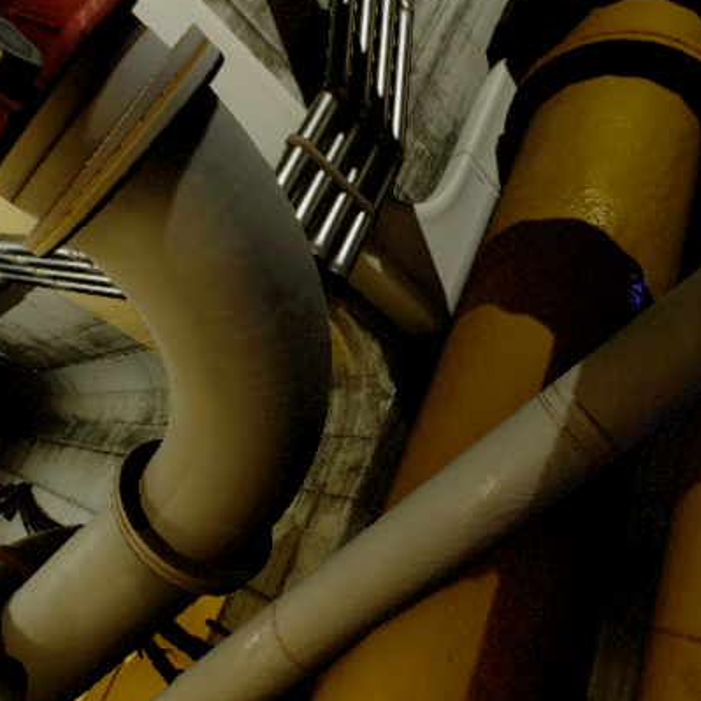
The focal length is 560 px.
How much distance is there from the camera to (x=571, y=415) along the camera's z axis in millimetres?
1284

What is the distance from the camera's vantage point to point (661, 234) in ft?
6.49

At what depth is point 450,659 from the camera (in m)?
1.37

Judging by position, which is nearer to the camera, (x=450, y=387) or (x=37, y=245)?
(x=37, y=245)

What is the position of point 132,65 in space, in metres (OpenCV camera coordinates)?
(-0.43, -0.57, 1.18)

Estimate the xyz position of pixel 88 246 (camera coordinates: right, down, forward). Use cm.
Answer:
(-59, -23, 133)

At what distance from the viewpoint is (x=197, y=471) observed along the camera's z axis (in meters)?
1.73

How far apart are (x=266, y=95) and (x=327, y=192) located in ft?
1.20

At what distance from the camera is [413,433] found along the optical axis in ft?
6.38

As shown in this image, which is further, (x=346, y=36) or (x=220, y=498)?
(x=346, y=36)

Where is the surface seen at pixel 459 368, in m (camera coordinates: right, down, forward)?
(0.37, 0.06, 1.86)

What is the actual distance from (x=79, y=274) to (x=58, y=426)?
429 cm

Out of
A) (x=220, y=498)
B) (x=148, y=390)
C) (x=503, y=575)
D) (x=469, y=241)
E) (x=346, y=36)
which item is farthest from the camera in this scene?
(x=148, y=390)

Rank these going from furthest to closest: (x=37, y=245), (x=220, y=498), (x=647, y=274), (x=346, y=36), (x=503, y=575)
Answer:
(x=346, y=36), (x=647, y=274), (x=220, y=498), (x=503, y=575), (x=37, y=245)

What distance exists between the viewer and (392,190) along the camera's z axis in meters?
2.45

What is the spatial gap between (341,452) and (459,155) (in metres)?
1.48

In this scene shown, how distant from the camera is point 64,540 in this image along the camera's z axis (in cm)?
286

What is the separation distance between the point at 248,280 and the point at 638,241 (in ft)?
4.46

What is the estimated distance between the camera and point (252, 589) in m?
2.42

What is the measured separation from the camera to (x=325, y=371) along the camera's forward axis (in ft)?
5.62

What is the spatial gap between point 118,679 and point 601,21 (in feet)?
12.5

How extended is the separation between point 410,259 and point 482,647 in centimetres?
149

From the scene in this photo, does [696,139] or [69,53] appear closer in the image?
[69,53]
